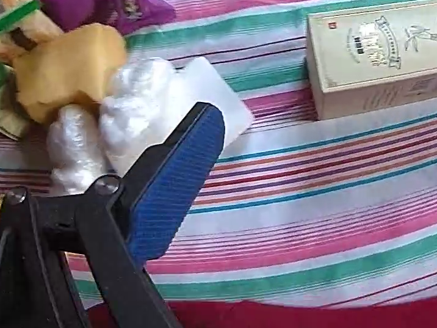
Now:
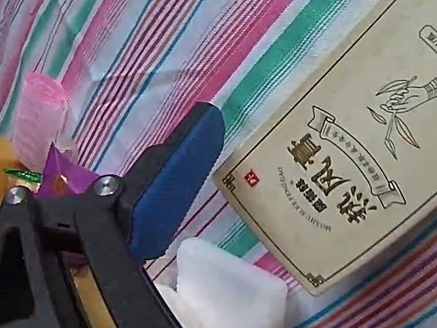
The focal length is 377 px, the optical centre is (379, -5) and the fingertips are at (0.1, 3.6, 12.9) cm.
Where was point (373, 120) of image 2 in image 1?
[404, 33]
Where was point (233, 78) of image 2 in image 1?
[309, 2]
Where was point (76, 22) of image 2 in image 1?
out of view
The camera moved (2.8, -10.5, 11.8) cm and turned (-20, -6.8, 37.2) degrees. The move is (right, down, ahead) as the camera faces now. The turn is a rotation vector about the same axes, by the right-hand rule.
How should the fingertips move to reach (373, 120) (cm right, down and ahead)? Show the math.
In image 1: (404, 33)
Lens distortion: small
With the camera's turn undone = (404, 33) rotated by (20, 6.8, -37.2) degrees = (424, -131)
Shift in y = -131 - 120 = -251 px
Pixels from centre = -131 - (-5) = -126 px
Depth = (focal length * move down - pixels from centre * move ahead) / shift = (377 * (-10.5) - (-126) * 11.8) / (-251) = (-3958.5 - (-1486.8)) / (-251) = -2471.7 / (-251) = 9.8 cm
Right of the camera = (x - centre x) * depth / focal length = (373 - 379) * 9.8 / 377 = -0.2 cm
Down from the camera = (y - centre y) * depth / focal length = (120 - (-5)) * 9.8 / 377 = 3.2 cm
From the fingertips = (right, down, depth) - fingertips = (-0.2, 3.2, 9.8) - (0.1, 3.6, 12.9) = (-0.3, -0.4, -3.1) cm
Between the fingers? maybe
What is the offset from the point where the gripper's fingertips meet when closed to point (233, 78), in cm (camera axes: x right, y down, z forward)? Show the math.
In image 1: (309, 2)
Lens distortion: significant, but it mostly cancels in the depth
With the camera's turn undone = (309, 2) rotated by (20, 6.8, -37.2) degrees = (327, -95)
Shift in y = -95 - 78 = -173 px
Pixels from centre = -95 - (-5) = -90 px
Depth = (focal length * move down - pixels from centre * move ahead) / shift = (377 * (-10.5) - (-90) * 11.8) / (-173) = (-3958.5 - (-1062)) / (-173) = -2896.5 / (-173) = 16.7 cm
Right of the camera ≈ -7.0 cm
Down from the camera ≈ 4.0 cm
From the fingertips = (right, down, depth) - fingertips = (-7.0, 4.0, 16.7) - (0.1, 3.6, 12.9) = (-7.1, 0.4, 3.8) cm
Between the fingers? no
